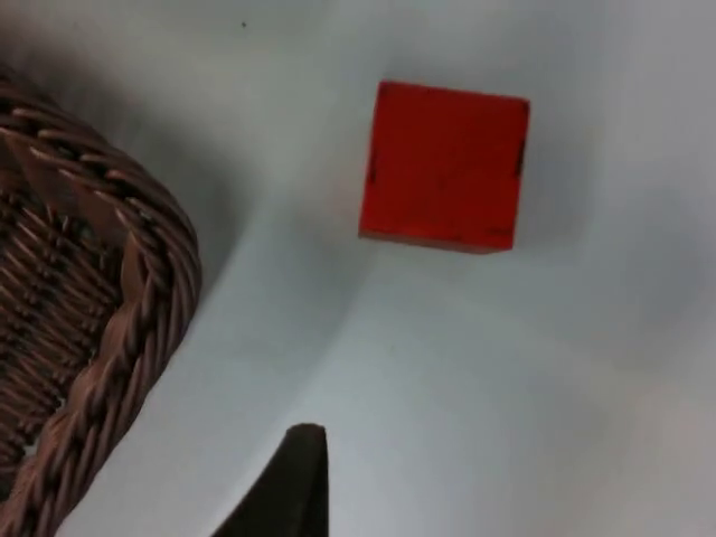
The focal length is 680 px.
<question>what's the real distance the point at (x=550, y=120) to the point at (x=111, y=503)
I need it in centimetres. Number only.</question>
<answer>22.8</answer>
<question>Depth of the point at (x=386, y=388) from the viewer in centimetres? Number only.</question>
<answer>26.8</answer>
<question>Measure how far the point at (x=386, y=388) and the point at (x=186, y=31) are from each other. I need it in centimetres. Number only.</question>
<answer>16.1</answer>
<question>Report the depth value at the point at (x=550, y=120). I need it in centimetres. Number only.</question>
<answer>27.0</answer>
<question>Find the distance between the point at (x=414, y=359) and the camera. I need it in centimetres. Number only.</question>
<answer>26.8</answer>
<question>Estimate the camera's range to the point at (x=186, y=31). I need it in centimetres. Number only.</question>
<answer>26.9</answer>
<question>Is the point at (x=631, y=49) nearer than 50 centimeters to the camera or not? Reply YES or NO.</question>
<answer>YES.</answer>
